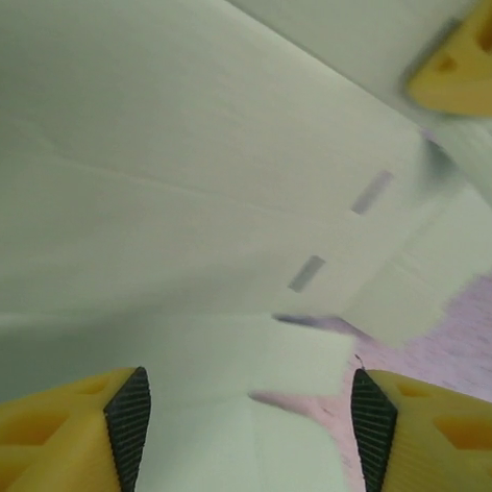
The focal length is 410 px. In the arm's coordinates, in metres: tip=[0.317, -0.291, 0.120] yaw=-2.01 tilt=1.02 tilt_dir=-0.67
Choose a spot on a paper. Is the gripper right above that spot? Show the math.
Paper: at (120, 148)
Where the gripper would land: (174, 423)
Error right in the picture ≈ -0.037 m
Error up in the picture ≈ 0.051 m
Picture right, in the arm's axes = (cos(yaw), sin(yaw)) = (cos(-2.01), sin(-2.01)) = (-0.425, -0.905)
Picture up, in the arm's axes = (-sin(yaw), cos(yaw)) = (0.905, -0.425)
Move = error right * picture right + error up * picture up = -0.037 * (-0.425, -0.905) + 0.051 * (0.905, -0.425) = (0.062, 0.012) m
New position = tip + move = (0.317, -0.291) + (0.062, 0.012) = (0.379, -0.279) m
Length of the move = sqrt(0.062^2 + 0.012^2) = 0.063 m
Lined up (within 0.02 m)? 0.063 >= 0.02, so no
